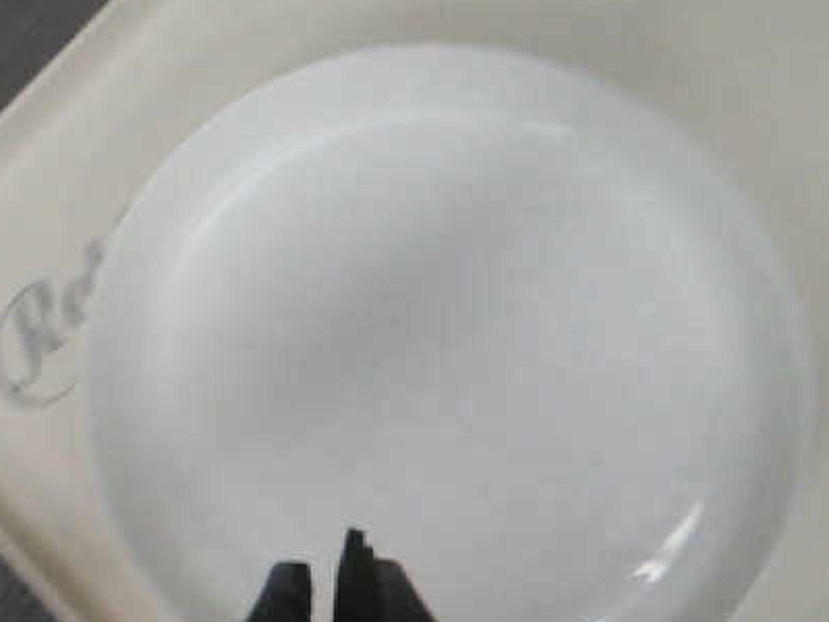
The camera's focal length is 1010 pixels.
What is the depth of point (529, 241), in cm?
27.3
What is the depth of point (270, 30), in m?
0.291
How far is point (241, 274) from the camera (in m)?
0.285
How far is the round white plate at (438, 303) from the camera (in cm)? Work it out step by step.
True span ≈ 18.4 cm
Edges: (101, 282), (799, 456)
Apparent span = sqrt((799 - 101)^2 + (456 - 282)^2) = 719 px
Depth = focal length * true span / apparent span = 1010 * 18.4 / 719 = 25.8 cm
